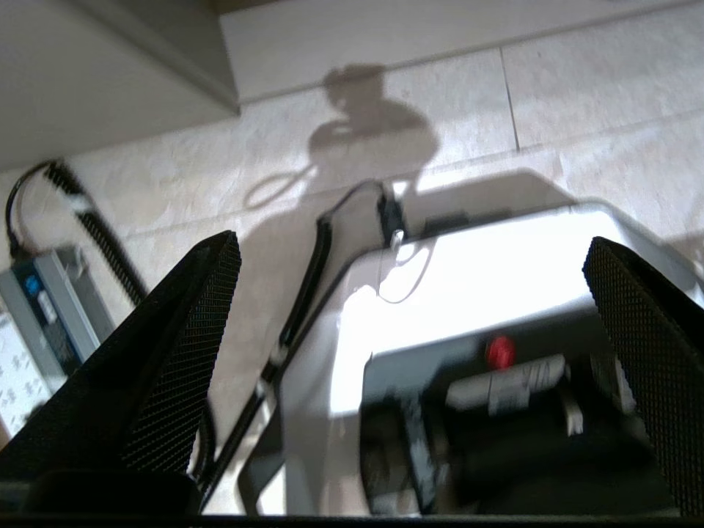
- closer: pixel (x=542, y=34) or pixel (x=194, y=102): pixel (x=194, y=102)
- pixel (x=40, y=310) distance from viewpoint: 70.9 centimetres
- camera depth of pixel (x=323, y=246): 69.1 centimetres
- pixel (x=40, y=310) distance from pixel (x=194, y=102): 39.9 centimetres
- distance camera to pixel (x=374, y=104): 67.1 centimetres
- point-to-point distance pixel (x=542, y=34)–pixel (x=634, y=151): 21.4 centimetres
